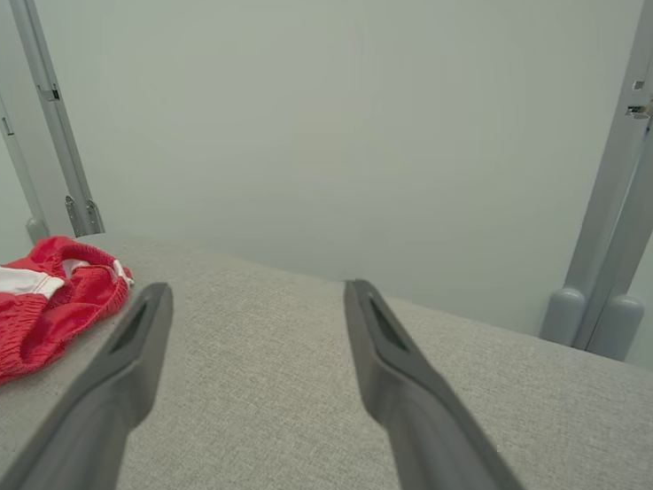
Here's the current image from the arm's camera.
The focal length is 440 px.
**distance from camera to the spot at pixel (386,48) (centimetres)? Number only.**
56.1

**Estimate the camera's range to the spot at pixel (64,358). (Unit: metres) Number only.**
0.311

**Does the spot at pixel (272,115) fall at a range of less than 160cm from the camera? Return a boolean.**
True

